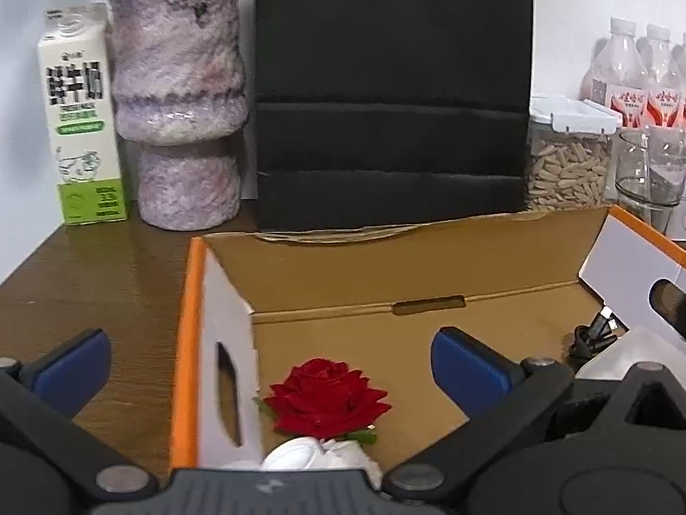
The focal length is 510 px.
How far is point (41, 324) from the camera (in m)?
0.354
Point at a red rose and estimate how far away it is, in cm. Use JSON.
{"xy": [326, 399], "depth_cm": 23.8}
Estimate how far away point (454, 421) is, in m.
0.251
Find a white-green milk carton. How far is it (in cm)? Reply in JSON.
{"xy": [71, 46], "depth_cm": 45.6}
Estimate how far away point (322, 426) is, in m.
0.228
